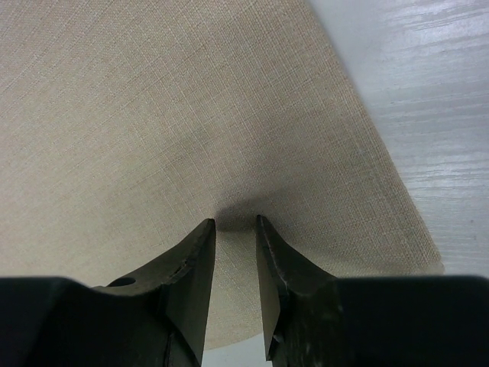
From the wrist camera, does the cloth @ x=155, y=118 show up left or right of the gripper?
With respect to the fingers, the cloth @ x=155, y=118 is located on the left.

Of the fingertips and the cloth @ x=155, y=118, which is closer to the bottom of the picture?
The fingertips are nearer the bottom of the picture than the cloth @ x=155, y=118.

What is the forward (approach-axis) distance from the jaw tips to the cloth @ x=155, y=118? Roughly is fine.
Depth-wise, along the approach, the cloth @ x=155, y=118 lies in front of the fingers by 4 cm.

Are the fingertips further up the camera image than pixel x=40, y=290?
Yes.

